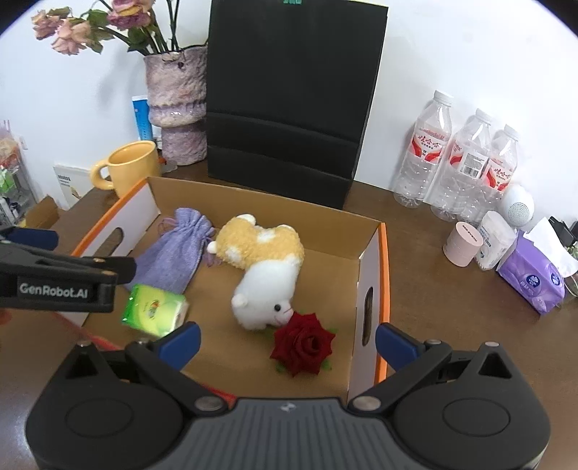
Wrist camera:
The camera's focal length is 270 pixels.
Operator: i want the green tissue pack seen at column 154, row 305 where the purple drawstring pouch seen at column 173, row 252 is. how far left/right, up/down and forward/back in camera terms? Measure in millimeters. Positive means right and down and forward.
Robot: 3, -56, 47
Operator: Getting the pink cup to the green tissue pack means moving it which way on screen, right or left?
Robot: left
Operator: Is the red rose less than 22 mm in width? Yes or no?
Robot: No
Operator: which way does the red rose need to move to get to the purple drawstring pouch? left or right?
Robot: left
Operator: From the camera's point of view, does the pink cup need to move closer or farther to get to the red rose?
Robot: closer
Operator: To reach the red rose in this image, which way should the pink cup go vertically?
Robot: down
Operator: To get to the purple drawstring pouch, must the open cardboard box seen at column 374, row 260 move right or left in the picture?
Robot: left
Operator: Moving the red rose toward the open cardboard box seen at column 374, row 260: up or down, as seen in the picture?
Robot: up
